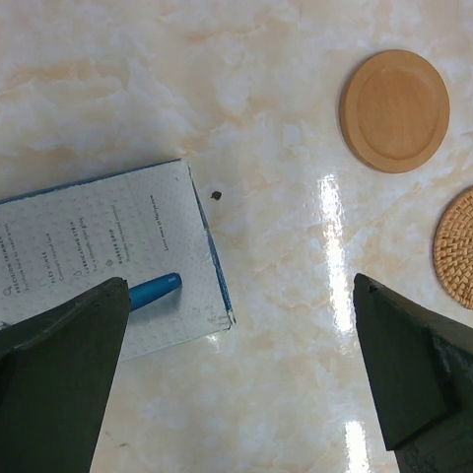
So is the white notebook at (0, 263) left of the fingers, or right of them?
Left
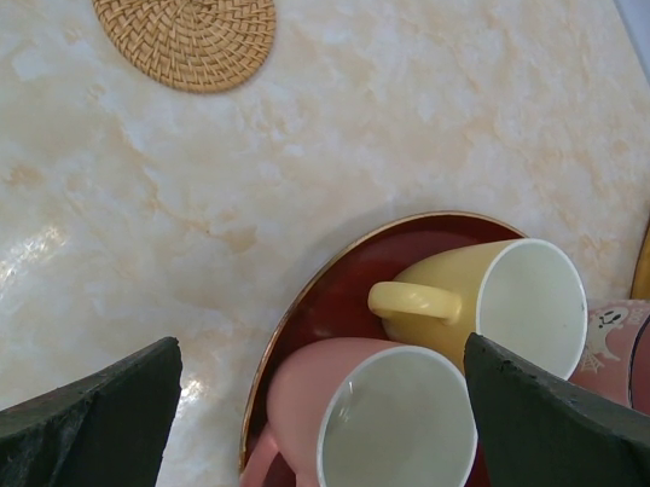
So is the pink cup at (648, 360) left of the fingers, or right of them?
Right
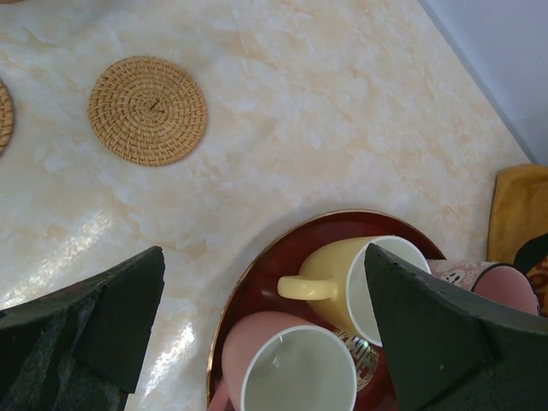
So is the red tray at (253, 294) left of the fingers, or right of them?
Left
